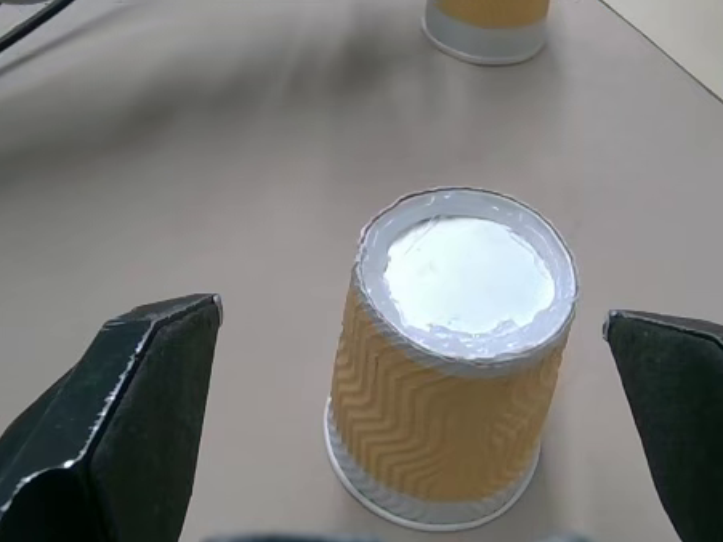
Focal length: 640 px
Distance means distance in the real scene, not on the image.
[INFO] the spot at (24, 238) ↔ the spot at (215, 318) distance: 0.18 m
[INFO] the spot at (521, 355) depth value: 0.13 m
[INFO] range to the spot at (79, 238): 0.25 m
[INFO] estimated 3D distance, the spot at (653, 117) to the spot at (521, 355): 0.23 m
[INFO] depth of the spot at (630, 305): 0.23 m
